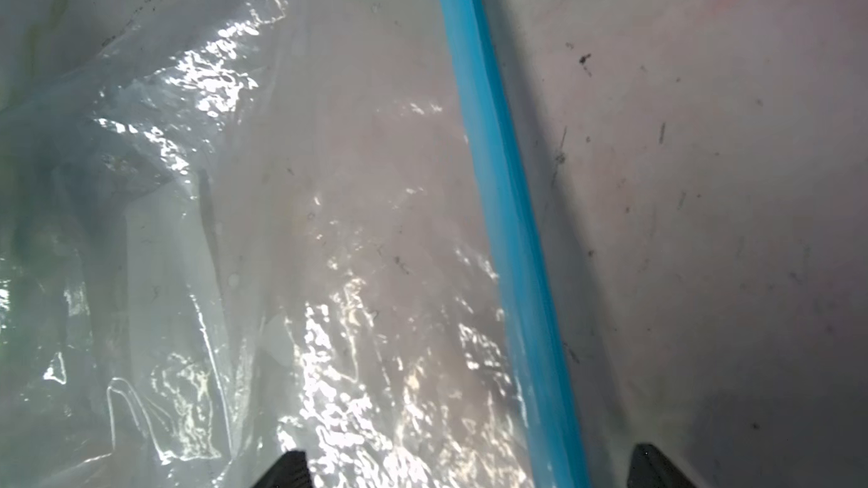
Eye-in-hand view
Before grasping, in my camera's picture, do I need to go up or down to point straight at the zipper? Tell me briefly.
Answer:
Should be up.
Which way, and how far, should the hand shift sideways to be centered on the zipper (millimeters)? Tell me briefly.
Answer:
Probably 13 mm to the right.
what's the forward distance to the zipper from the fingertips along the approach axis
Answer in millimeters. Tell me briefly.
Answer:
Roughly 55 mm ahead of the tips.
